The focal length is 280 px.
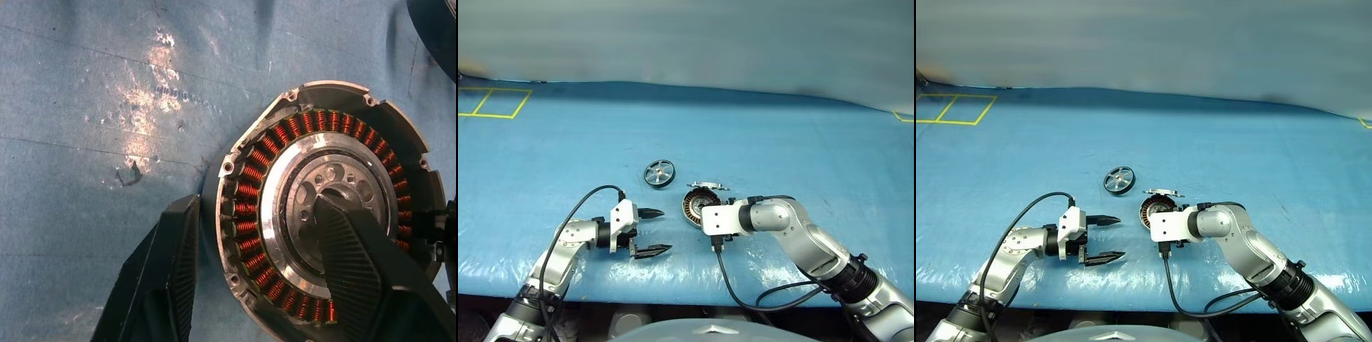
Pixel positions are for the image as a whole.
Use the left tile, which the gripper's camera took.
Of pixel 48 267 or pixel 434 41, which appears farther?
pixel 434 41

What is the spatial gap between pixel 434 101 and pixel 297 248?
0.475 ft

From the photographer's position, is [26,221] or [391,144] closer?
[26,221]

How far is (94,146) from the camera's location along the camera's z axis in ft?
0.334

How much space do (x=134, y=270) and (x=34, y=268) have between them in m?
0.051

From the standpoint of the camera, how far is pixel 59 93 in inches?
3.87

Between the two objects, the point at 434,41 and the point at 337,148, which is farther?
the point at 434,41

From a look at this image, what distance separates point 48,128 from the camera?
97mm

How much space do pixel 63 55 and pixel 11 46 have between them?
1.5 cm

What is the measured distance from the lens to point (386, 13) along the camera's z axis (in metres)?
0.163

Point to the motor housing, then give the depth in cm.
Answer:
[304,193], 10.8 cm

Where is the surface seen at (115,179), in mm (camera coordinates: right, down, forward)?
(-41, 3, 104)

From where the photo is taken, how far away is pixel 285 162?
0.105 m

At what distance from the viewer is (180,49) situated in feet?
0.381

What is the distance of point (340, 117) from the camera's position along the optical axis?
112 mm

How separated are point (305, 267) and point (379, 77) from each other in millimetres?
119

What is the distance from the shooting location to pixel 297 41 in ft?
0.454

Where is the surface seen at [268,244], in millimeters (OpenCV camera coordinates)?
(16, 26, 102)
